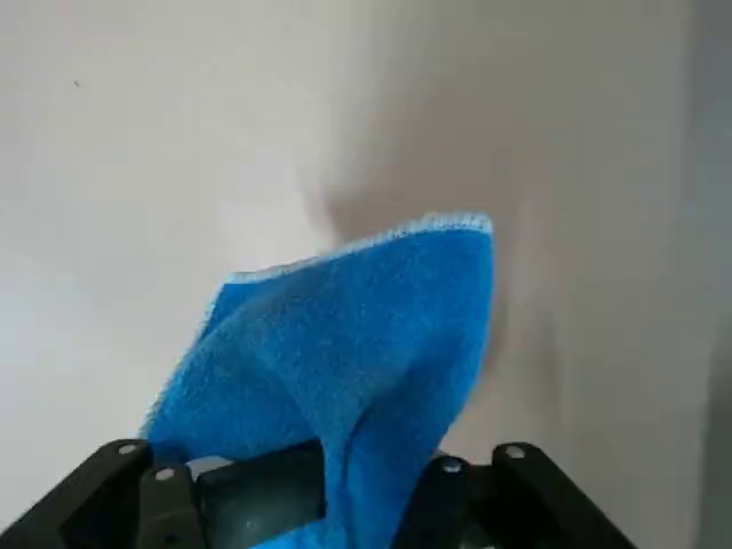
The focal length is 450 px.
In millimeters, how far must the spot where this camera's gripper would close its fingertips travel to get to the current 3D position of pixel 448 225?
111

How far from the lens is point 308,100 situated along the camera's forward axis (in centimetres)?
21.8

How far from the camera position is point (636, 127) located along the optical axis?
7.89 inches

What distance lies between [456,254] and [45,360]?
1.008 feet

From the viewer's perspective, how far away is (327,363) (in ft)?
0.43

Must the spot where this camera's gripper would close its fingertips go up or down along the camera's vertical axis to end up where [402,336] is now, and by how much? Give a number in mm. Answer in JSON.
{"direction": "up", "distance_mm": 34}

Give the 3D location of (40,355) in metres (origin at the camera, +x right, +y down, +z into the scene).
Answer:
(-0.233, 0.053, 0.312)

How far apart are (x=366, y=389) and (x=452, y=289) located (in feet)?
0.15

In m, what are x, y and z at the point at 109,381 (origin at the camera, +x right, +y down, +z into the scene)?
(-0.183, 0.071, 0.311)

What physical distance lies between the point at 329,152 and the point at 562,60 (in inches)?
4.52

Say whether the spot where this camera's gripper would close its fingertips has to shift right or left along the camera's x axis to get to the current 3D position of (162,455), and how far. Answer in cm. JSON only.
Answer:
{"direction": "left", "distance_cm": 4.7}

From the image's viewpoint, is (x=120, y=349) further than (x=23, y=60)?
Yes

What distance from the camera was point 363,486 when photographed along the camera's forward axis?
0.10 metres

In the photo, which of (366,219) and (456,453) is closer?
(366,219)

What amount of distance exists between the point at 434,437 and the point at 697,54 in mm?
196

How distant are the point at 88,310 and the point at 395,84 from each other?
241 millimetres

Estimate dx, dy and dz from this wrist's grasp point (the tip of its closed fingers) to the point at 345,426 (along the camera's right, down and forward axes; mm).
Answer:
(2, -11, -35)

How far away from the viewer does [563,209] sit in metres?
0.22

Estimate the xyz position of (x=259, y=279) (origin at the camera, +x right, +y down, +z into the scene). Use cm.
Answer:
(-4.2, 0.0, 16.9)

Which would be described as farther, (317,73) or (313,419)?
(317,73)

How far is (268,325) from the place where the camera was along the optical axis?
13.5 cm

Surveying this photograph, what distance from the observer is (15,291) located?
11.56 inches

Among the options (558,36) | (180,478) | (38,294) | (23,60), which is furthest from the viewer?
(38,294)

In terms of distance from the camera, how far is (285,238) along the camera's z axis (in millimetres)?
248

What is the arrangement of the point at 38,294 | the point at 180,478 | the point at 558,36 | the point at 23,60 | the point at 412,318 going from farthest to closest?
the point at 38,294
the point at 23,60
the point at 558,36
the point at 412,318
the point at 180,478

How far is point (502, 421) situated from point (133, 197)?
25.6cm

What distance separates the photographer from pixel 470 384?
134 mm
